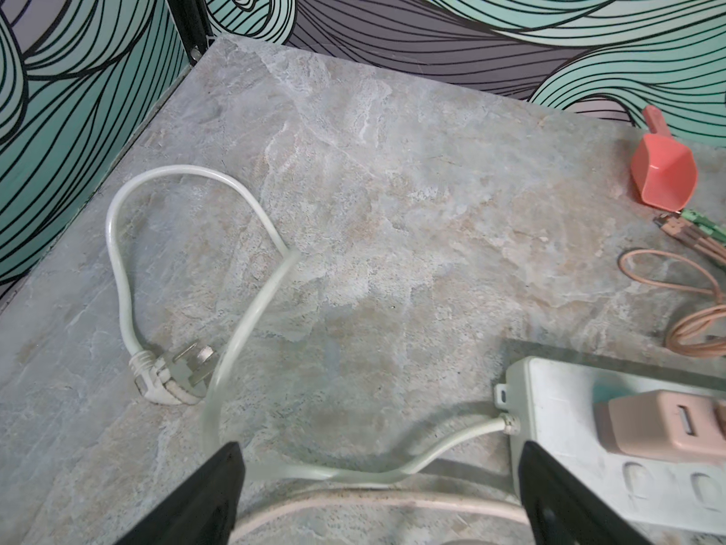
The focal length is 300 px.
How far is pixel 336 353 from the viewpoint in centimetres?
21.4

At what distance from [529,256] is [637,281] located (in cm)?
10.1

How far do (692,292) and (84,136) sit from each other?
584mm

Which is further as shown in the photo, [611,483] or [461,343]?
[461,343]

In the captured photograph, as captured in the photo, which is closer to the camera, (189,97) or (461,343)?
(461,343)

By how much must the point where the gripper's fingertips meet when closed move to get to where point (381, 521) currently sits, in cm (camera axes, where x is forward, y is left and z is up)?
(7.7, -0.6, -7.9)

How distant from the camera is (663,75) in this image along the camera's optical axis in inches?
14.40

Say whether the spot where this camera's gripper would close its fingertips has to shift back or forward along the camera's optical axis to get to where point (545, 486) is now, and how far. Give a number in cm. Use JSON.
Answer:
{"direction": "back", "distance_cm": 1.8}

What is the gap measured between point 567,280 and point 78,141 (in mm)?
461

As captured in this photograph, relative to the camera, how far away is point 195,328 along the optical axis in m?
0.22

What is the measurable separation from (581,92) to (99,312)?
56.2 centimetres

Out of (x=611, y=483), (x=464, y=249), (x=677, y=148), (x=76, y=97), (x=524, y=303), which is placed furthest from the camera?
(x=677, y=148)

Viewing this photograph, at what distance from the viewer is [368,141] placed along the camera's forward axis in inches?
12.78

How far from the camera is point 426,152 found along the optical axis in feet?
1.06

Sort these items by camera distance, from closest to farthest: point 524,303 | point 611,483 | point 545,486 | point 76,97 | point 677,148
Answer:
1. point 545,486
2. point 611,483
3. point 524,303
4. point 76,97
5. point 677,148

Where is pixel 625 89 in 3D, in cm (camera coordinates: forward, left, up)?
(38.4, -34.4, 22.4)

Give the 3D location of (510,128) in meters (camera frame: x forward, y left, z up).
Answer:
(0.357, -0.176, 0.160)

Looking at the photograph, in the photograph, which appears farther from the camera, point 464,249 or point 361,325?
point 464,249

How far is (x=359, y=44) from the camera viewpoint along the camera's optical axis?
1.318 feet

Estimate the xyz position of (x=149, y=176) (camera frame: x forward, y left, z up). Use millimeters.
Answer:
(229, 151, 64)

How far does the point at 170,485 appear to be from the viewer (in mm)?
172

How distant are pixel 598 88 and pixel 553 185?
0.19m

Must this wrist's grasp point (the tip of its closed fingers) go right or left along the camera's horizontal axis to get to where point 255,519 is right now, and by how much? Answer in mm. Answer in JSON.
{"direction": "left", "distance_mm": 61}

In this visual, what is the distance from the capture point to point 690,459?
0.445 ft

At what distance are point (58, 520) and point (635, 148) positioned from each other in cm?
59.4

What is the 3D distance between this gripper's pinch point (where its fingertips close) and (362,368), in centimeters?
11.9

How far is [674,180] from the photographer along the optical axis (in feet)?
1.00
